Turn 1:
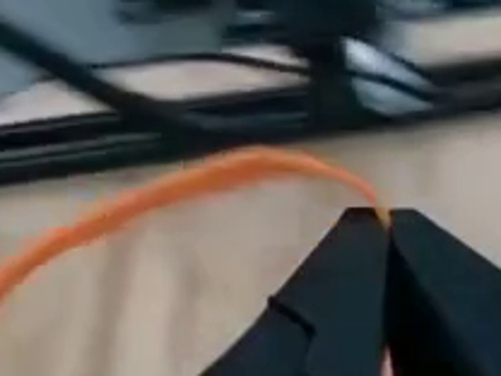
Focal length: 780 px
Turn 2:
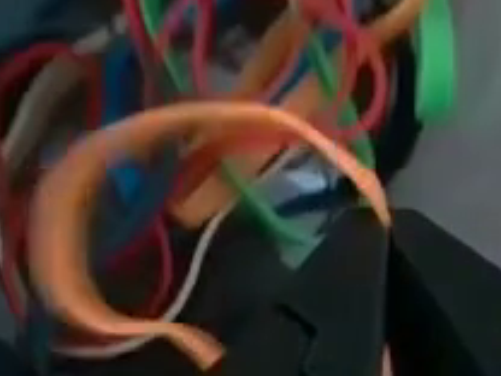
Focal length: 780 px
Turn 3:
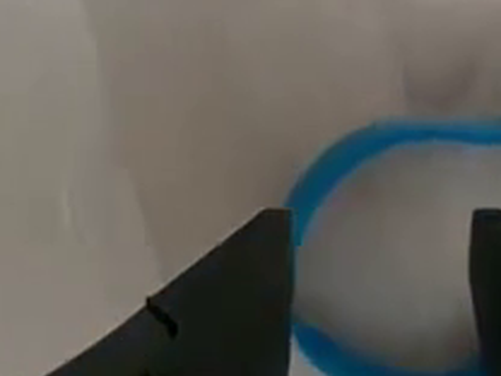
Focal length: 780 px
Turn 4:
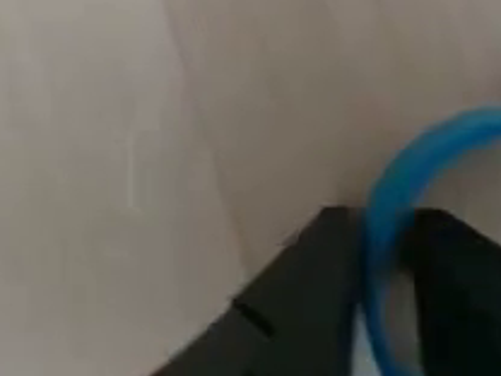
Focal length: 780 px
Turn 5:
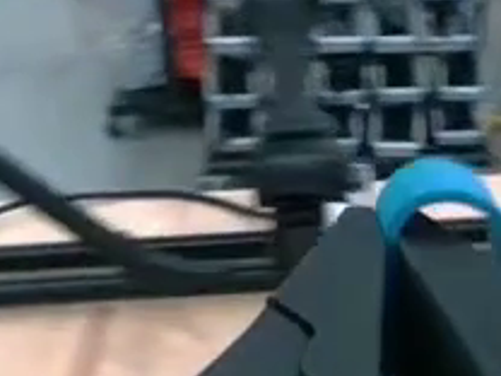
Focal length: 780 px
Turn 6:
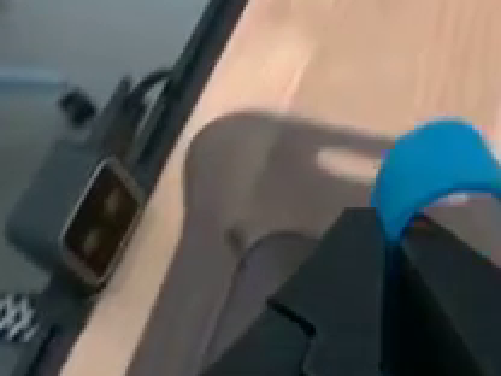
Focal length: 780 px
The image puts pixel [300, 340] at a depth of 6.9 cm.
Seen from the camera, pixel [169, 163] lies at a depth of 36.4 cm.
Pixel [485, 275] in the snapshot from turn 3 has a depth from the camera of 9.7 cm.
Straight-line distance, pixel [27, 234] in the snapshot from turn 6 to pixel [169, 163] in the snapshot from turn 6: 8.4 cm.
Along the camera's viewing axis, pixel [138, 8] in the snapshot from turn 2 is 14.7 cm out.
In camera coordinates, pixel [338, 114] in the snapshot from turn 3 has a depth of 12.6 cm.
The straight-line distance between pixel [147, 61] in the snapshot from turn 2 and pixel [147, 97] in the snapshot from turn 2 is 0.7 cm.
